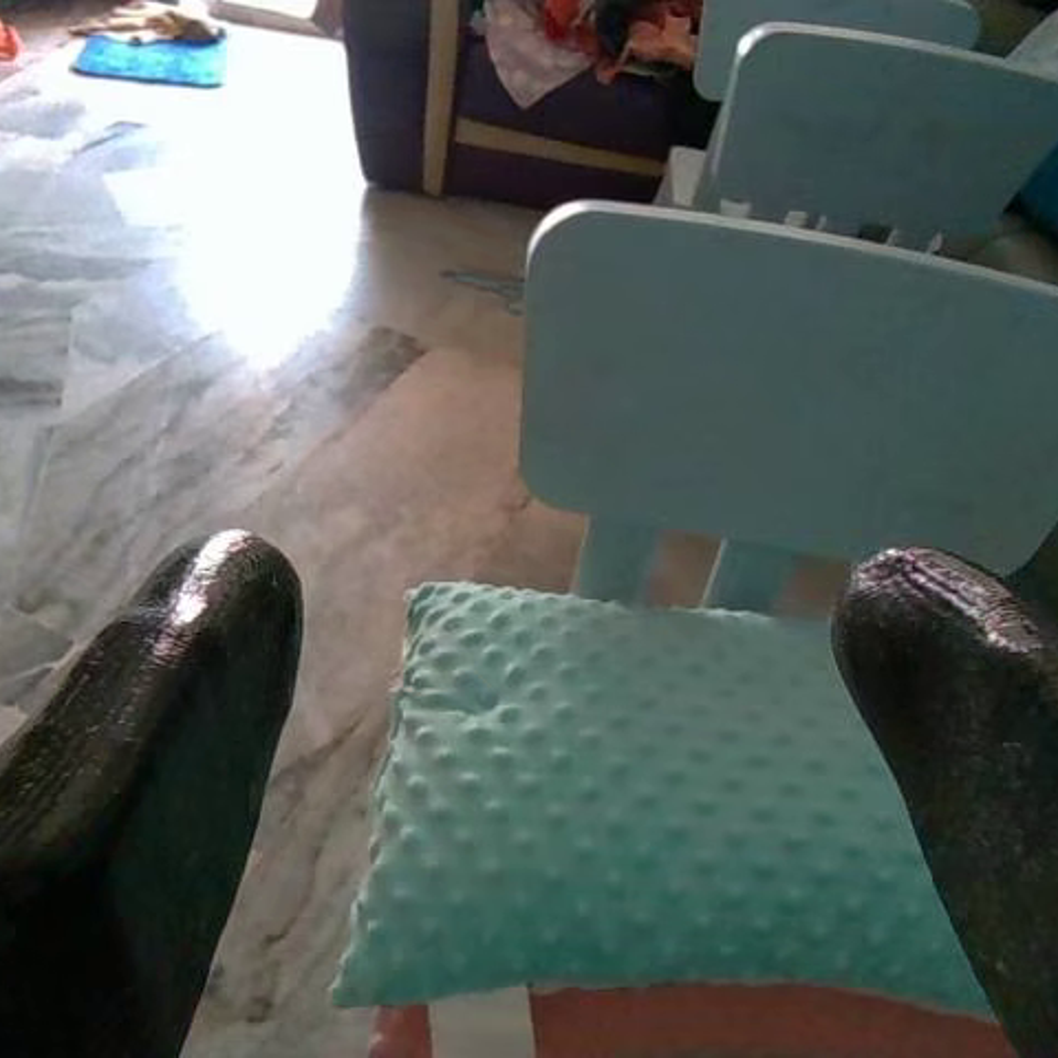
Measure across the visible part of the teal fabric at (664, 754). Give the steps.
Actual size ~ 21.4 cm
Edge pixels: (661, 981), (666, 611)
Size in the image = sqrt((666 - 661)**2 + (981 - 611)**2) = 370 px
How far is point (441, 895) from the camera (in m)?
0.43
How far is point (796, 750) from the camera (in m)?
0.48
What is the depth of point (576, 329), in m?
0.53
